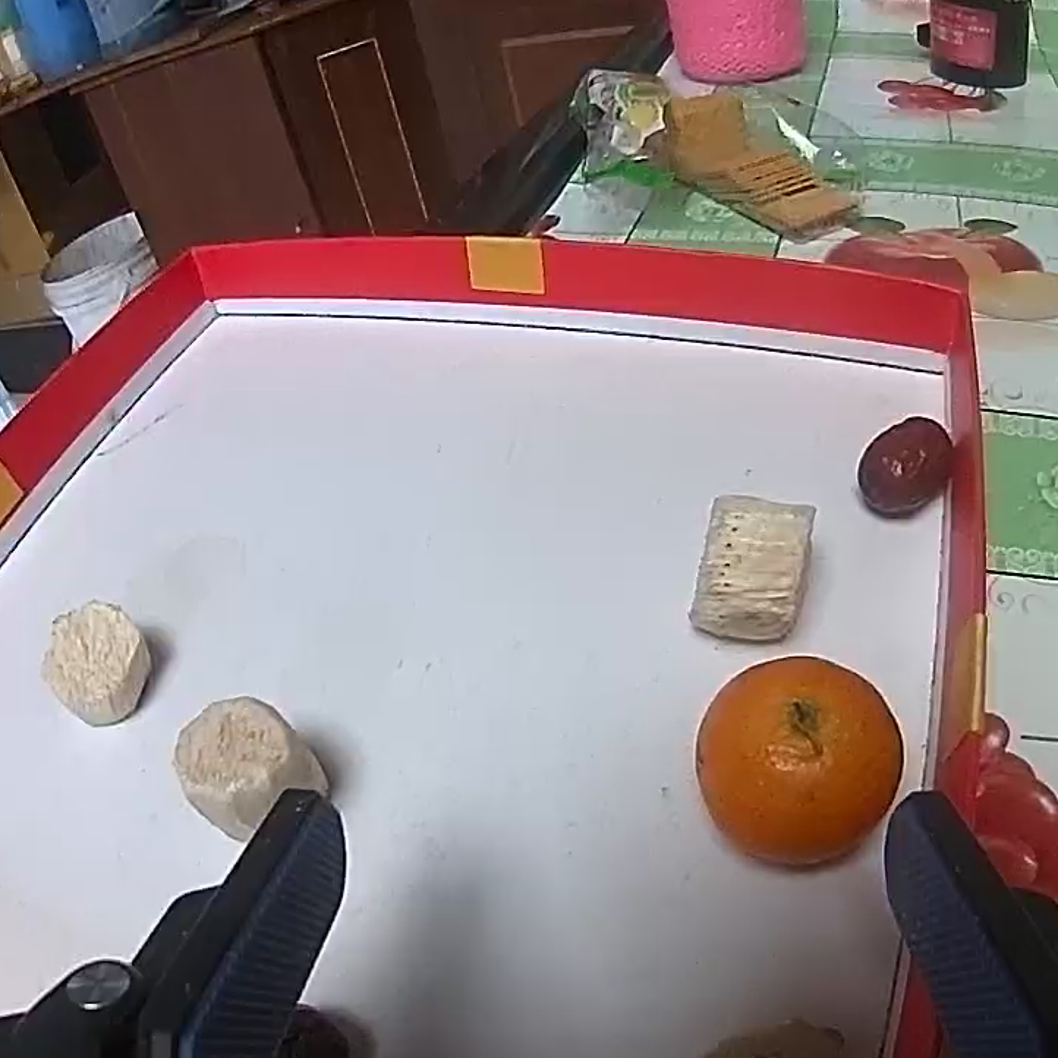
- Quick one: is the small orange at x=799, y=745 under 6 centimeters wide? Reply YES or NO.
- YES
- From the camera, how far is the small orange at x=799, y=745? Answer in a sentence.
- From the lens, the small orange at x=799, y=745 is about 5.3 inches away.
